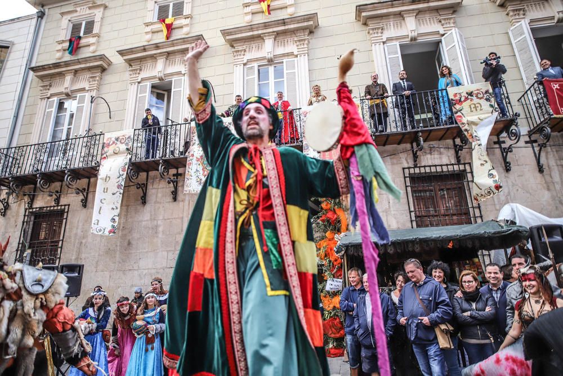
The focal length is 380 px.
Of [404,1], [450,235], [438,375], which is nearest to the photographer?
[438,375]

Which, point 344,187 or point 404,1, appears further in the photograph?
point 404,1

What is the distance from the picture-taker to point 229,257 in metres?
2.06

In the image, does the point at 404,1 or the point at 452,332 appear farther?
the point at 404,1

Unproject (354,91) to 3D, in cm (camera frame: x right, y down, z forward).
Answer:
(207, -273, 1059)

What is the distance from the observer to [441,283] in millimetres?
5379

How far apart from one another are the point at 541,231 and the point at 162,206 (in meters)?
8.80

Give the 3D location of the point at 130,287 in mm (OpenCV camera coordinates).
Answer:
(-3992, 2617, 9930)

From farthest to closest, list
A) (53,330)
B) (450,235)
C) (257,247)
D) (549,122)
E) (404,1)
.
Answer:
(404,1), (549,122), (450,235), (53,330), (257,247)

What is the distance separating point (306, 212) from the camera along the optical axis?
227cm

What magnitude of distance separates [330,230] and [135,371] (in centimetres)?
490

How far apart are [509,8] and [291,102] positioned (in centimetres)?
652

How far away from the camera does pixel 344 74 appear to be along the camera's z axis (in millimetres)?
2166

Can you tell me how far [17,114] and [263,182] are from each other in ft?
46.0

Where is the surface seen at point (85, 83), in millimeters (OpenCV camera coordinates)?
(-6590, -3508, 12664)

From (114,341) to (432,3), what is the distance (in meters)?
11.5

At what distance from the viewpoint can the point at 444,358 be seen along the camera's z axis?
15.8ft

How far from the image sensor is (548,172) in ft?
29.7

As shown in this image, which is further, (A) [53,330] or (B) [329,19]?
(B) [329,19]

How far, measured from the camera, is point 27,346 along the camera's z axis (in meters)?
2.65

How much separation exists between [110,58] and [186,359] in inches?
525

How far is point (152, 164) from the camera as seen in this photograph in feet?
34.7

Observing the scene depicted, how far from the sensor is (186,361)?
1.97 metres
